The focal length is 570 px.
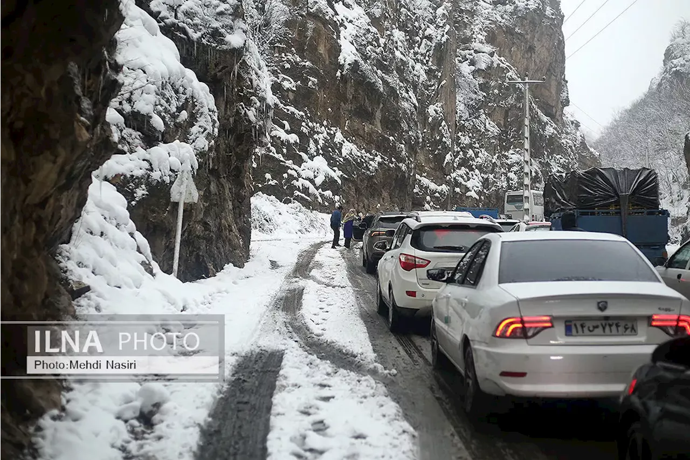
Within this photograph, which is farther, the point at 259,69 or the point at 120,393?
the point at 259,69

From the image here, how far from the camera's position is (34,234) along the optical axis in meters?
4.94

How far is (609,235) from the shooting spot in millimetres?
5422

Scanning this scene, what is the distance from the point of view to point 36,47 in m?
4.18

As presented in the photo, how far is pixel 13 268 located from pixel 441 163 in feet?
192

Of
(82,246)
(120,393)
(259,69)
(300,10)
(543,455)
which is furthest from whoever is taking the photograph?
(300,10)

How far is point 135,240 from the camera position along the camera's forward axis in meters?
9.27

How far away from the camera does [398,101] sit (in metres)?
52.6

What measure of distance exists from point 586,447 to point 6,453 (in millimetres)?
3913

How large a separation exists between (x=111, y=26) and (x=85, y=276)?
3634 millimetres

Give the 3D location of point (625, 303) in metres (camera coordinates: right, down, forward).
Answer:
(2.03, 0.53, 4.13)

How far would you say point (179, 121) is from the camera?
11805mm

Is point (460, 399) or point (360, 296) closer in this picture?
point (460, 399)

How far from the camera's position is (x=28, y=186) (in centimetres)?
457

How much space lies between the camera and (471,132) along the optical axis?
7112 centimetres

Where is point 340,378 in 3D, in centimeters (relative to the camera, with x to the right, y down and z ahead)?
(-4, 154, 591)

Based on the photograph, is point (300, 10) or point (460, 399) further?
point (300, 10)

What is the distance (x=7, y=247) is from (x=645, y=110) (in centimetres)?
7379

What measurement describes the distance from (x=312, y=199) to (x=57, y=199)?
121 ft

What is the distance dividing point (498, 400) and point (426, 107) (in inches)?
2280

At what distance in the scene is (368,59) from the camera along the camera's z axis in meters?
49.8

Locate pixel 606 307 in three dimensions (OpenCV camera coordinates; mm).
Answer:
(1892, 561, 4117)

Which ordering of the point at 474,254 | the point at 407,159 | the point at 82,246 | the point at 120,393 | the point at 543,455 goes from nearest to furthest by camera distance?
the point at 543,455 < the point at 120,393 < the point at 474,254 < the point at 82,246 < the point at 407,159
